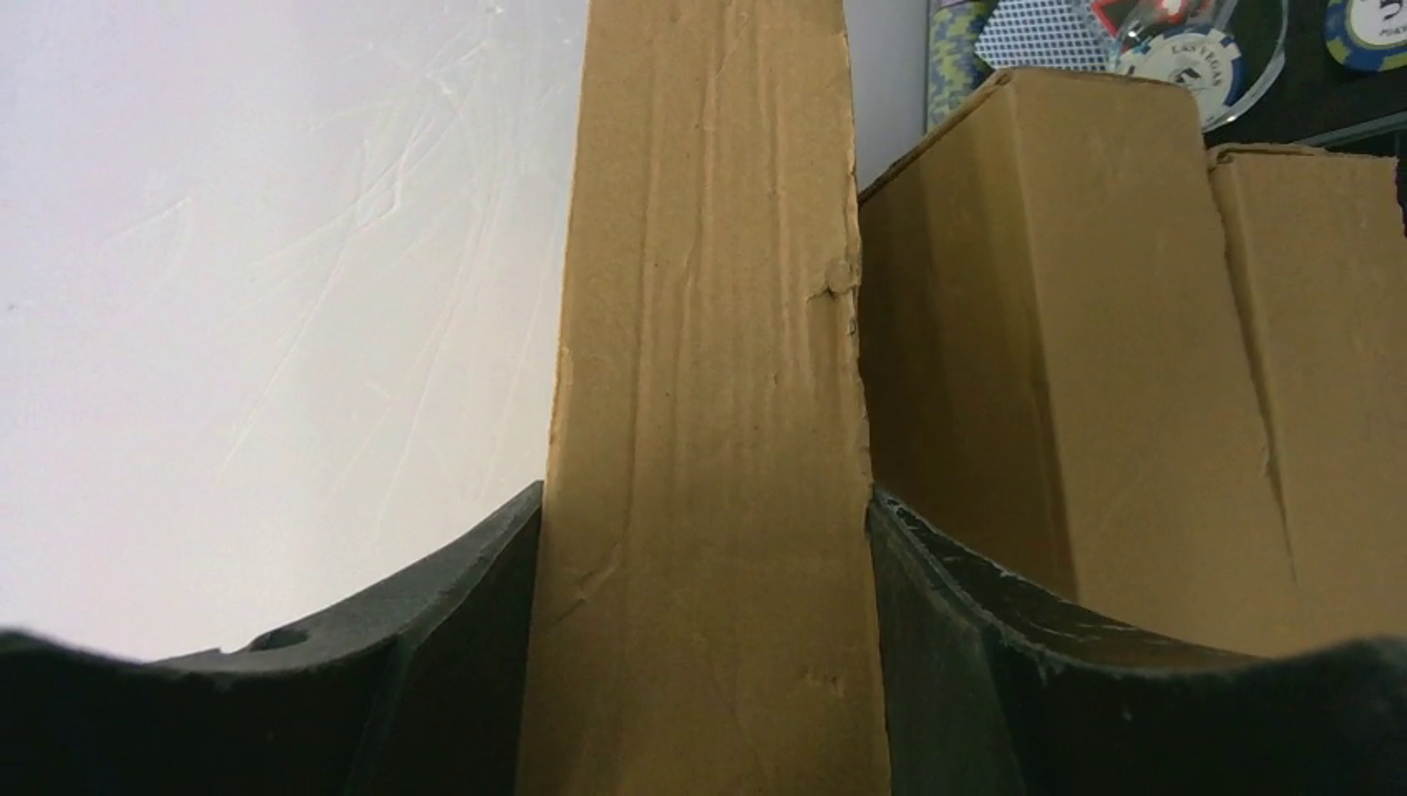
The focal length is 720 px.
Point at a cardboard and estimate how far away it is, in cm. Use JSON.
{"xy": [705, 647], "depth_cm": 11.4}
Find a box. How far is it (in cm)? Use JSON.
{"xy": [1067, 427], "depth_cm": 16.1}
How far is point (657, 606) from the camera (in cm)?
11.5
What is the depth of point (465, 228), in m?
0.35
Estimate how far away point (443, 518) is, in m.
0.34
